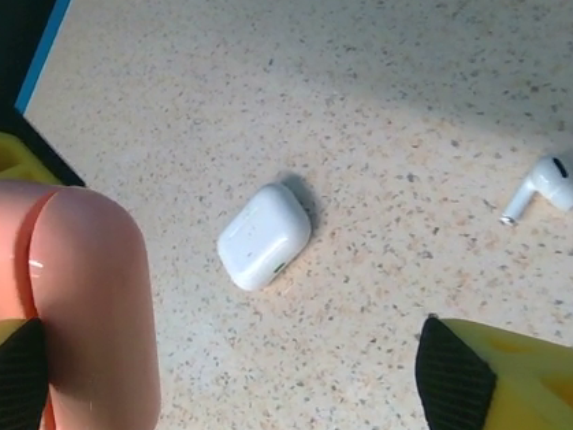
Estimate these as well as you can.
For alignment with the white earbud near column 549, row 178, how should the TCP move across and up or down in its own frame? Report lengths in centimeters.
right: 12.4 and down: 3.0
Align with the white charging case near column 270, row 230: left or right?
right
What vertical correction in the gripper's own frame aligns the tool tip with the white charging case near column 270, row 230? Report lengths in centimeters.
down: 9.8
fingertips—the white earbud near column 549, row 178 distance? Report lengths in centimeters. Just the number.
17.0
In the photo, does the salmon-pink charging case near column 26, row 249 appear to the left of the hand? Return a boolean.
True
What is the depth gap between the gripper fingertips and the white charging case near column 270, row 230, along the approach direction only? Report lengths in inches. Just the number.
6.8
